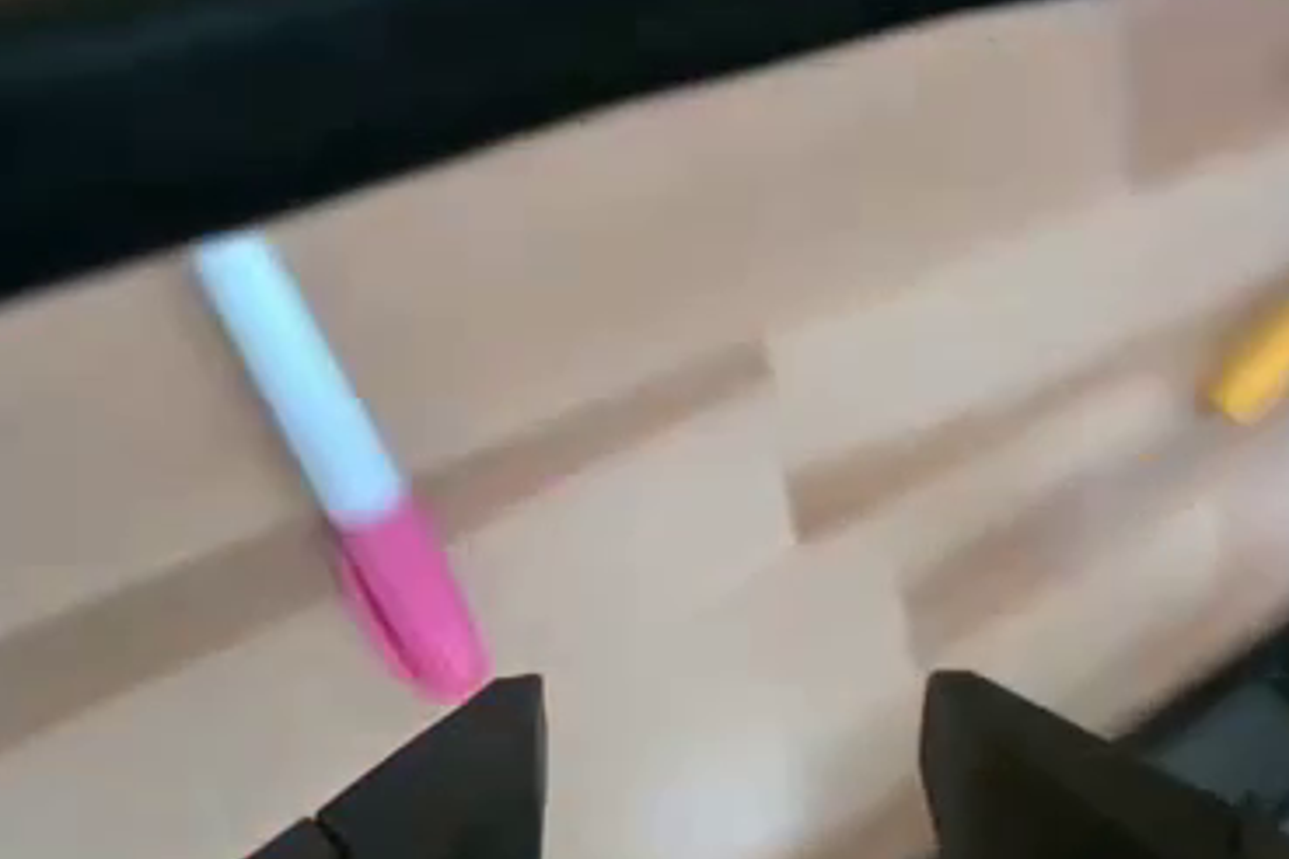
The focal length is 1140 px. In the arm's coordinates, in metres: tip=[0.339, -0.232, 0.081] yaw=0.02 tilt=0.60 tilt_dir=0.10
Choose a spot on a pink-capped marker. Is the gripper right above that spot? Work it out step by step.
Pink-capped marker: pixel (340, 473)
Going straight down, the gripper lands at: (418, 530)
Offset right in the image ≈ -0.012 m
Offset up in the image ≈ 0.010 m
Image right, in the arm's axes = (cos(yaw), sin(yaw)) = (cos(0.02), sin(0.02)) = (1.000, 0.020)
Image up, in the arm's axes = (-sin(yaw), cos(yaw)) = (-0.020, 1.000)
Move = offset right * image right + offset up * image up = -0.012 * (1.000, 0.020) + 0.010 * (-0.020, 1.000) = (-0.012, 0.010) m
New position = tip + move = (0.339, -0.232) + (-0.012, 0.010) = (0.327, -0.222) m
Length of the move = sqrt((-0.012)^2 + 0.010^2) = 0.016 m
Lined up (within 0.02 m)? 0.016 < 0.02, so yes
